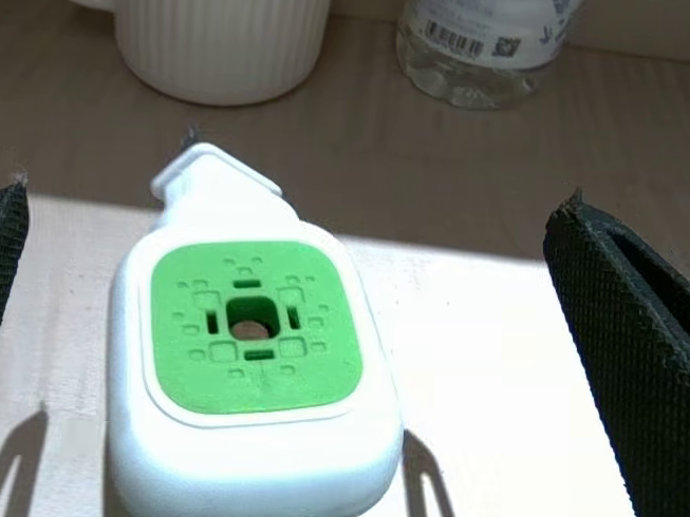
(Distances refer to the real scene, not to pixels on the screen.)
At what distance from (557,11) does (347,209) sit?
0.111m

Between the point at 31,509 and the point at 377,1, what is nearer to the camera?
the point at 31,509

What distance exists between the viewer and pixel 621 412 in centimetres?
10.2

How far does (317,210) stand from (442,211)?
4.7 centimetres

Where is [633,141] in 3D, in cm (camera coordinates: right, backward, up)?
(12.1, -31.3, 5.0)

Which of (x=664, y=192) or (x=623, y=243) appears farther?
(x=664, y=192)

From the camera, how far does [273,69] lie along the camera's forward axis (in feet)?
0.895

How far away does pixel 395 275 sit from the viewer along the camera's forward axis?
0.237 metres

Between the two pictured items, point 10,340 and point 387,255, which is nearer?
point 10,340

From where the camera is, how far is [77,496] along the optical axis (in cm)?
16.7

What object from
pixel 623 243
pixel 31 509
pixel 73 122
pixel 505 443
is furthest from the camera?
pixel 73 122

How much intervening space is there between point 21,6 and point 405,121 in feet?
0.605

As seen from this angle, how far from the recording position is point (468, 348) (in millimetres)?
223

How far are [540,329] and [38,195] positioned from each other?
0.175 m

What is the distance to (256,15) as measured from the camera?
250 millimetres

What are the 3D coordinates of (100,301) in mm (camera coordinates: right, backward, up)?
(-76, -206, -13)

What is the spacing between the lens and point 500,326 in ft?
0.761

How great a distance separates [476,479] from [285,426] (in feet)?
0.347

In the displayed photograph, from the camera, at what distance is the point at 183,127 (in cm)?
26.5

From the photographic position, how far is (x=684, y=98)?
342 mm

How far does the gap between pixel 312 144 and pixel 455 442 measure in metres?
0.129

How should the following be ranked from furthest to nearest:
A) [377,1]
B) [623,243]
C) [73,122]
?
[377,1]
[73,122]
[623,243]

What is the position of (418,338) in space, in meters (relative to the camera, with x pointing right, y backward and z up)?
(0.022, -0.222, -0.025)
